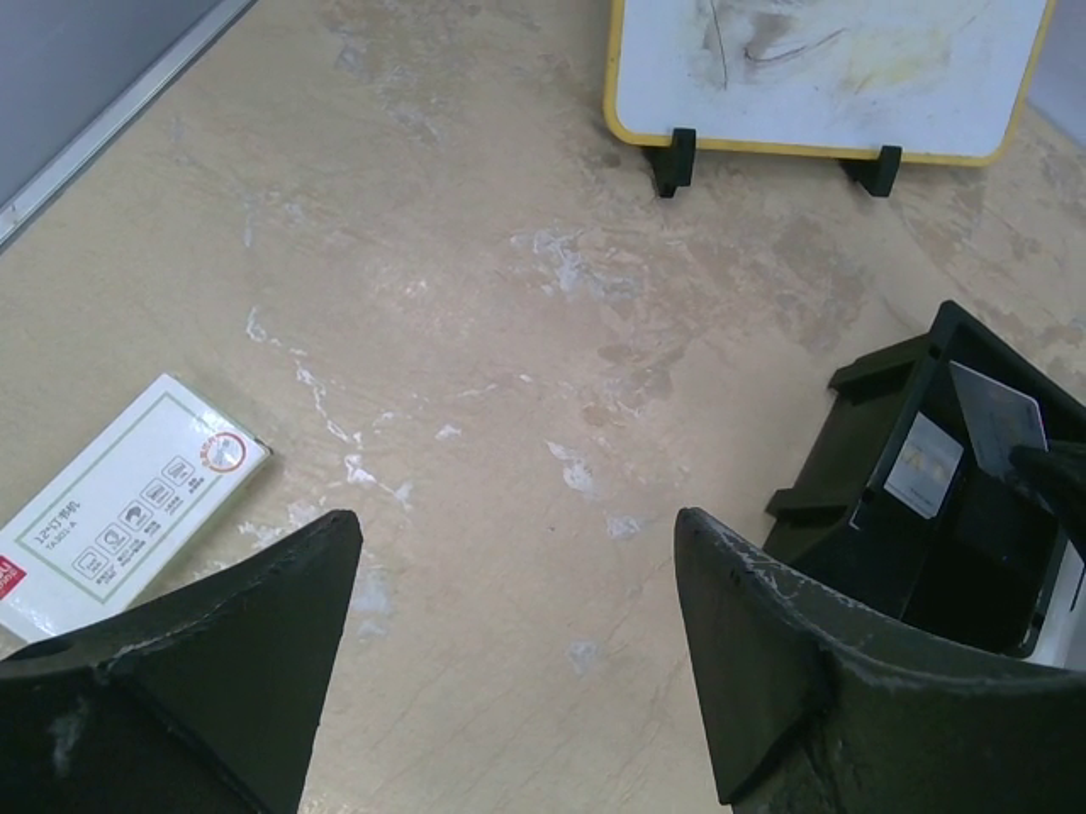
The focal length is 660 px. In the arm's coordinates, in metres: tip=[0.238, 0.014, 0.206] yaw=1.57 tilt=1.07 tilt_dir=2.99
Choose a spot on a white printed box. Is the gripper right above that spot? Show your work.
White printed box: at (89, 543)
Spot straight below the gripper: (432, 543)
Error right in the picture ≈ -0.139 m
Error up in the picture ≈ -0.002 m
Picture right, in the arm's axes = (cos(yaw), sin(yaw)) = (cos(1.57), sin(1.57)) = (0.001, 1.000)
Picture up, in the arm's axes = (-sin(yaw), cos(yaw)) = (-1.000, 0.001)
Move = error right × picture right + error up × picture up = -0.139 × (0.001, 1.000) + (-0.002) × (-1.000, 0.001) = (0.002, -0.139) m
Target = tip + move = (0.238, 0.014) + (0.002, -0.139) = (0.240, -0.125) m
Distance to move = √(0.002² + (-0.139)²) = 0.139 m
Lined up (within 0.02 m)? 0.139 ≥ 0.02, so no
